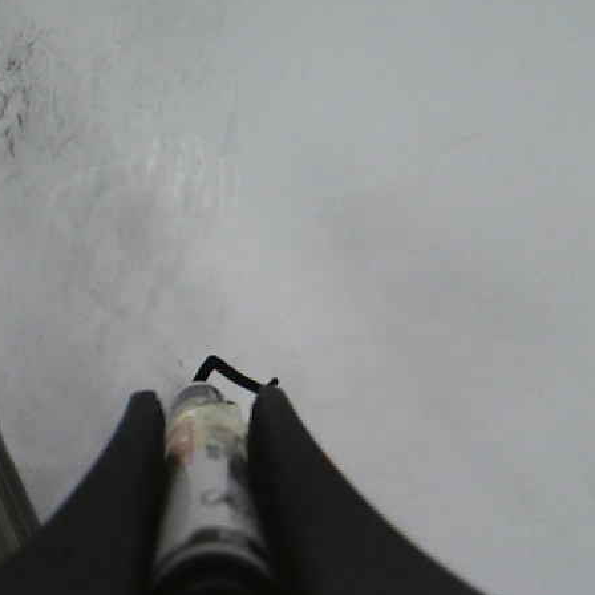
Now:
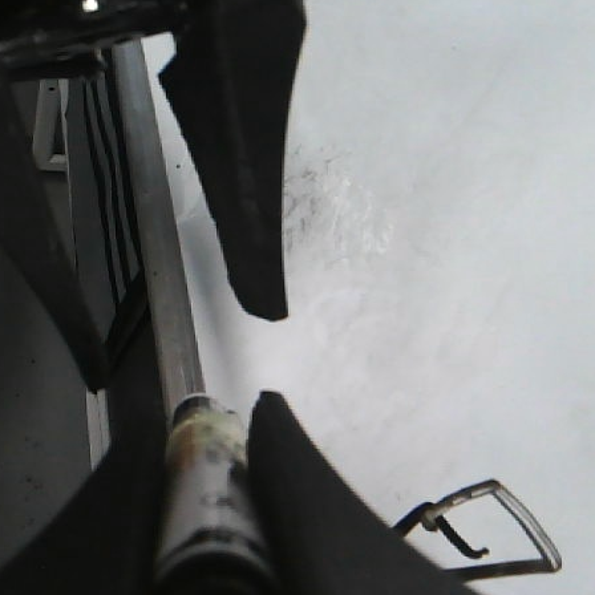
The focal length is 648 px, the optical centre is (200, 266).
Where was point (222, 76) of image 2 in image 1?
out of view
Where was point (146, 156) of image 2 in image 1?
out of view
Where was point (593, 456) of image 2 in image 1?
[345, 248]
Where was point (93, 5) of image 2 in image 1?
out of view
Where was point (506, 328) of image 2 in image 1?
[239, 154]
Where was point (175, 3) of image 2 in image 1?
moved
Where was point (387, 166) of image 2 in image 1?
[89, 31]
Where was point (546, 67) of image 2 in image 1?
out of view
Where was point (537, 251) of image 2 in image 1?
[248, 68]
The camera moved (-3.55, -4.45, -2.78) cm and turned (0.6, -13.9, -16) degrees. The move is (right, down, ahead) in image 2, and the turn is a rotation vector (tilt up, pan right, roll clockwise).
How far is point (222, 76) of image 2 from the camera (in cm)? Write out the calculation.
In image 1: out of view, so can't triangulate
Depth ≈ 13.7 cm
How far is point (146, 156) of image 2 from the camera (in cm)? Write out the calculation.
In image 1: out of view, so can't triangulate
Depth ≈ 35.1 cm
